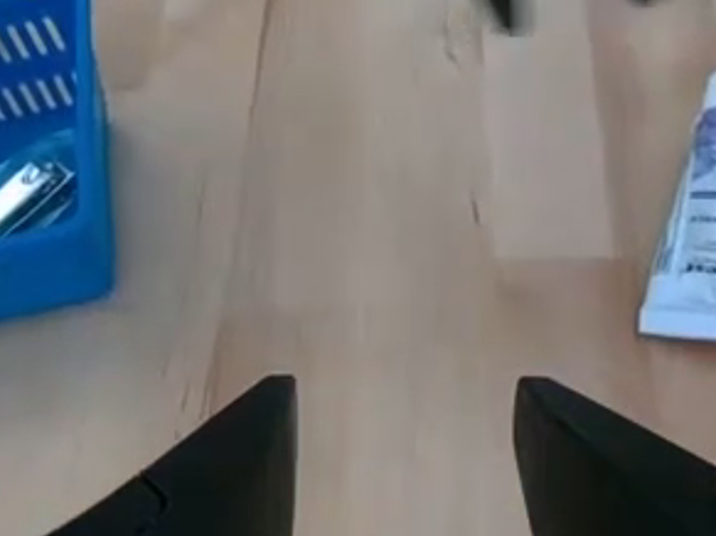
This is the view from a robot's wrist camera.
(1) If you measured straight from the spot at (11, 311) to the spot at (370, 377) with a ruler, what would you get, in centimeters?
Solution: Around 12.6 cm.
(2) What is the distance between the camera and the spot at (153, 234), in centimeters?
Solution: Its depth is about 29.2 cm.
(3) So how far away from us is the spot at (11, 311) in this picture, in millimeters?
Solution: About 270 mm from the camera.
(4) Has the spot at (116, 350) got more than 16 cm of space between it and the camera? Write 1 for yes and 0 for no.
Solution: 1
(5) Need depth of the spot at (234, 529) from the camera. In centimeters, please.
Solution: It's about 7.0 cm away.
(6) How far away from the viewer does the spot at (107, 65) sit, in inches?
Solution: That's 13.3 in.
